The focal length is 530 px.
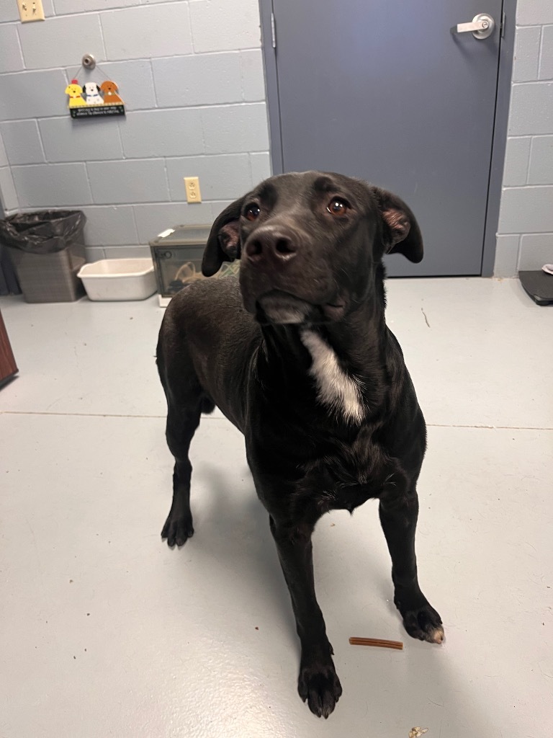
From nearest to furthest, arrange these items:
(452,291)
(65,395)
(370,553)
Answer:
(370,553) < (65,395) < (452,291)

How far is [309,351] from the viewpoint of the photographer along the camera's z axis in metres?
0.91

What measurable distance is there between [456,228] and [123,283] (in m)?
2.08

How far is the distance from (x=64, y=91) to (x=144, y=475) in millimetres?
2755

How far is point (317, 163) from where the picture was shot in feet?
10.7

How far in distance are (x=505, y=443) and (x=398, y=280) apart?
184cm

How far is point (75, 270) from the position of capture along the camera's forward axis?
3.52m

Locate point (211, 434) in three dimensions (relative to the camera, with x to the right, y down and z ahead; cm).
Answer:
(-24, 24, 195)

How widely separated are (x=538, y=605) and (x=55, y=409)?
183 cm

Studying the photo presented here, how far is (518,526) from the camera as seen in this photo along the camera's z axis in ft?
4.56

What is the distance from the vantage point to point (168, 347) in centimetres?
142

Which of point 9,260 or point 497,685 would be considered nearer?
point 497,685

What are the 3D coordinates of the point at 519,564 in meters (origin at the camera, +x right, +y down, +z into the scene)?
(0.58, 0.47, 1.28)

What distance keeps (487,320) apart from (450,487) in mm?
1373

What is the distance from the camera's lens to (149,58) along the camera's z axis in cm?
317

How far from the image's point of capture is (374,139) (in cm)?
314

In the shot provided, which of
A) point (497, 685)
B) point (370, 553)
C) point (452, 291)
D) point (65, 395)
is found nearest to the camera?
point (497, 685)

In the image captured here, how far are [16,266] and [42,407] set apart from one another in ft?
5.47

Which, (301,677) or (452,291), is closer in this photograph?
(301,677)

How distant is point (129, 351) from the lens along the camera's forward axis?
2666mm

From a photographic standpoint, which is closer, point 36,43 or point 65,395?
point 65,395

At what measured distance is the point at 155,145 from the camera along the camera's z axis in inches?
132

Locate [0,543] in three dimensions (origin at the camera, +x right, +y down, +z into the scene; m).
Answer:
(-0.78, 0.49, 1.51)
